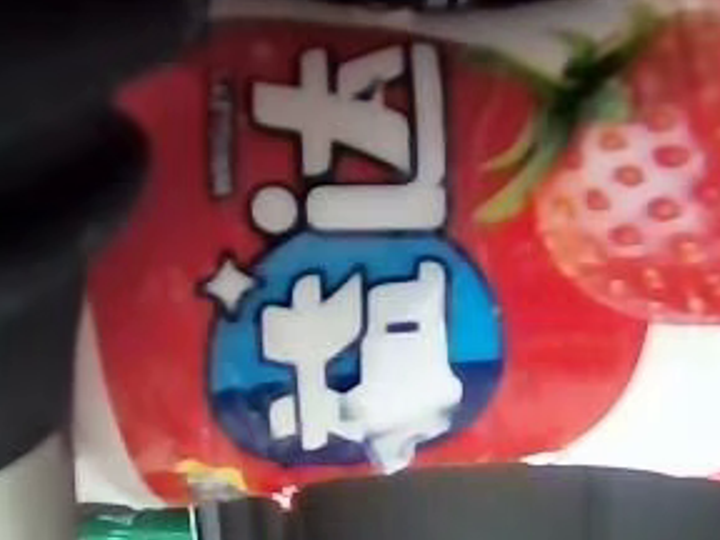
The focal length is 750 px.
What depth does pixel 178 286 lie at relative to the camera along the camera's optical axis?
0.077 m

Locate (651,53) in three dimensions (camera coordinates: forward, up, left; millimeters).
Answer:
(86, 22, -29)

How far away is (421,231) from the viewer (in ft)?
0.268

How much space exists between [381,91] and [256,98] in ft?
0.043

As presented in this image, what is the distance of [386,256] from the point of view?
8.1 centimetres

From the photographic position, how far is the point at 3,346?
0.060 m

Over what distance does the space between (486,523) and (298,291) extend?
0.641 meters

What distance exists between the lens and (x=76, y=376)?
0.077 m

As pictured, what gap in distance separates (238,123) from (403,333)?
1.10 inches

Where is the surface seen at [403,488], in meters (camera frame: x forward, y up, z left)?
(0.672, -0.194, -0.038)

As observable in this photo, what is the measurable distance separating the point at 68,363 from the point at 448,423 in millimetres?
41

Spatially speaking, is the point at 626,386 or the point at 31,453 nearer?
the point at 31,453

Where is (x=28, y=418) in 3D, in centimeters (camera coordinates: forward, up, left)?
(6.6, -1.4, 3.1)

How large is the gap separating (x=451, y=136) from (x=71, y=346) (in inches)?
1.76

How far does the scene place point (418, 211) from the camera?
0.268 ft

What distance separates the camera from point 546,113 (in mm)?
84

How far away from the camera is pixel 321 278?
0.260 feet

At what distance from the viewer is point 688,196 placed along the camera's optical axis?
8.4 centimetres

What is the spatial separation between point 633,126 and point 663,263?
1.5cm
